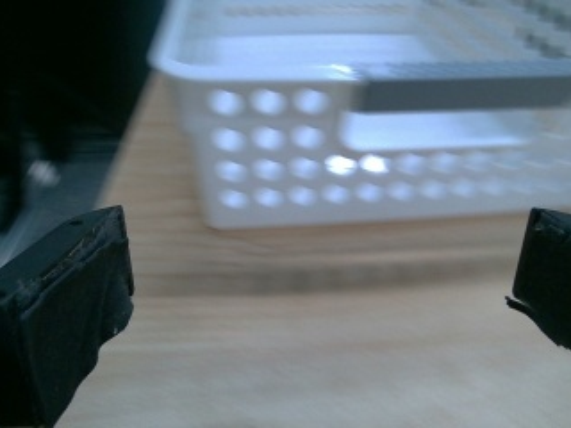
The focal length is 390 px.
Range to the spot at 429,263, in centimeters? ~17.0 cm
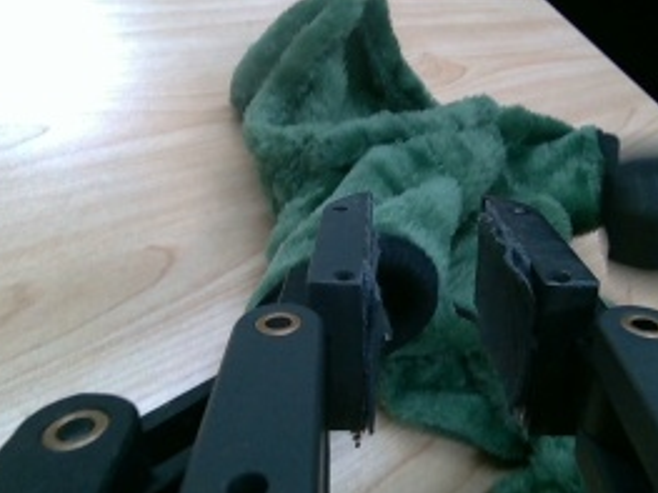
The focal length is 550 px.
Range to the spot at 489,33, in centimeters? ~36.5 cm
